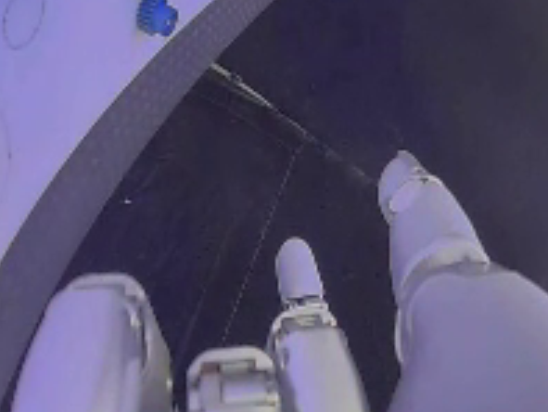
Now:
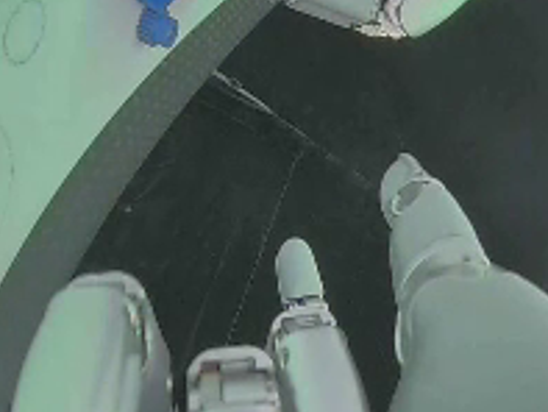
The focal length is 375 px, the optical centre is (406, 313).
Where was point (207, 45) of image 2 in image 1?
[206, 36]
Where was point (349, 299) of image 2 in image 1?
[348, 297]
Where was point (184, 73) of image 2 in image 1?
[183, 64]
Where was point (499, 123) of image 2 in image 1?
[499, 121]
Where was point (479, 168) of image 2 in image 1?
[479, 165]
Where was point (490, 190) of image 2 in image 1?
[490, 188]
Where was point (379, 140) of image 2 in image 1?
[378, 137]
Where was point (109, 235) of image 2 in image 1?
[107, 226]
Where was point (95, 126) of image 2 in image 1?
[93, 114]
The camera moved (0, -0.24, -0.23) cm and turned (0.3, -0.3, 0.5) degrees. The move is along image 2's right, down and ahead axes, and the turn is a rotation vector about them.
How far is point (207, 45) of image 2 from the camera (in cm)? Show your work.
Match in image 1: (206, 36)
Lens distortion: too large to triangulate
Estimated depth ~ 28.4 cm
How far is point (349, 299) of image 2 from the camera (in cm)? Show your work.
Match in image 1: (348, 297)
Lens distortion: small
Without the rotation = (348, 297) rotated by (-0.3, 0.3, -0.5) degrees = (350, 299)
Disparity in x = 350 - 349 = 1 px, too small to triangulate
Estimated depth ~ 95.3 cm
